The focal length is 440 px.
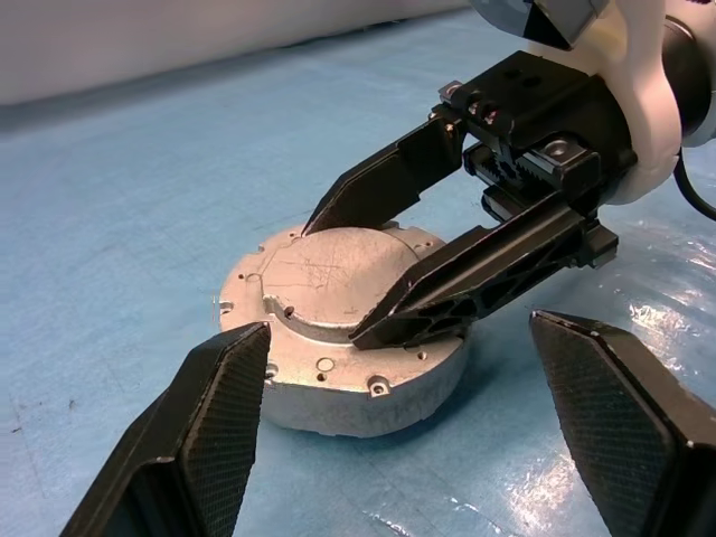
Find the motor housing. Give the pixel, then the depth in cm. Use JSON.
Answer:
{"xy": [336, 393], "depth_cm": 12.8}

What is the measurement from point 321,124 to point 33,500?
0.309 meters

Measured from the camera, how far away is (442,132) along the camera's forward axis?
0.161 metres

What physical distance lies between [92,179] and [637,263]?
13.69 inches

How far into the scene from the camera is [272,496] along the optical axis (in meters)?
0.139

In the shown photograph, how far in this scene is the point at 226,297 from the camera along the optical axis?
15.9cm

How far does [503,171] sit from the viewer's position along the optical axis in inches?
5.83

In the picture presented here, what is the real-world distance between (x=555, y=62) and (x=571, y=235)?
0.058 meters

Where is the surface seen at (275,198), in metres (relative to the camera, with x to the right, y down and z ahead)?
(-0.053, -0.049, 0.280)

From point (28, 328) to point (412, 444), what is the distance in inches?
7.13

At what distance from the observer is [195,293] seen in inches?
8.45

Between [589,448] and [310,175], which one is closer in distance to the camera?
[589,448]

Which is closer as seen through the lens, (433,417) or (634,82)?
(634,82)

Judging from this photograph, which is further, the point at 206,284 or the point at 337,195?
the point at 206,284

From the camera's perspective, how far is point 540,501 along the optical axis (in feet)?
0.446

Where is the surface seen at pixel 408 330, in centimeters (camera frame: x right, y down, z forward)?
(1.5, 1.6, 13.1)

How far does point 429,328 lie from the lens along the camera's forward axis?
5.16 inches

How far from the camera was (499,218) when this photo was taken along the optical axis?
0.157 m
